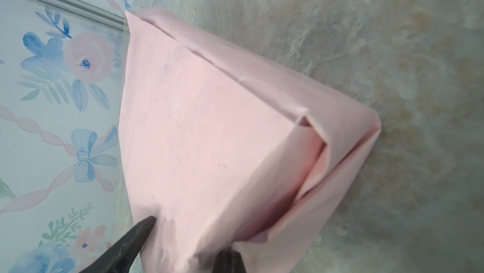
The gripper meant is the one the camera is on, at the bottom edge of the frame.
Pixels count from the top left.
required lateral move for the pale pink paper sheet located at (203, 119) = left
wrist cam up-down from the gripper axis to the pale pink paper sheet located at (203, 119) = up by 52 millimetres
